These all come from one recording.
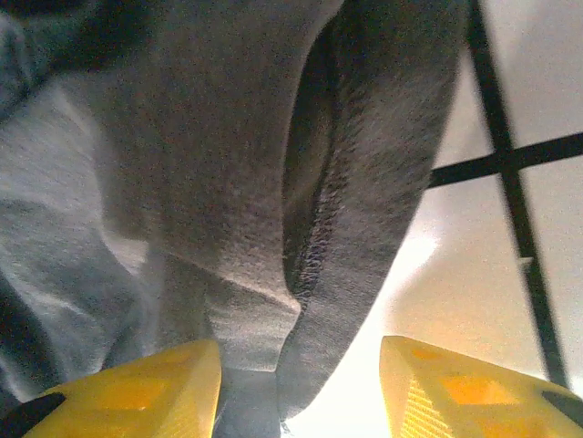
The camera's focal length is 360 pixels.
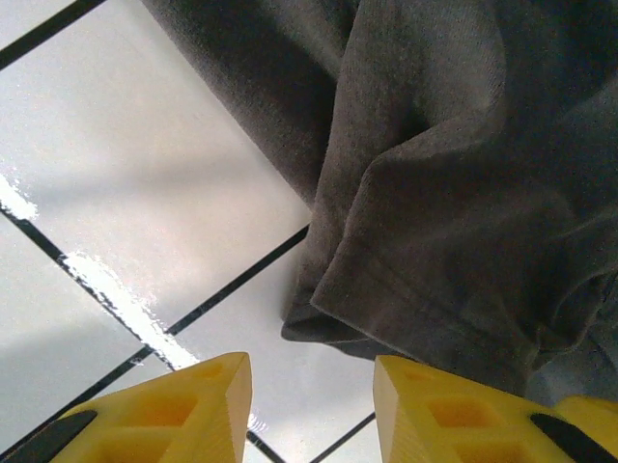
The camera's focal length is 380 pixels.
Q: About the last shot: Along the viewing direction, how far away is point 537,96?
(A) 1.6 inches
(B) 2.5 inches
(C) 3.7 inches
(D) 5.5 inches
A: D
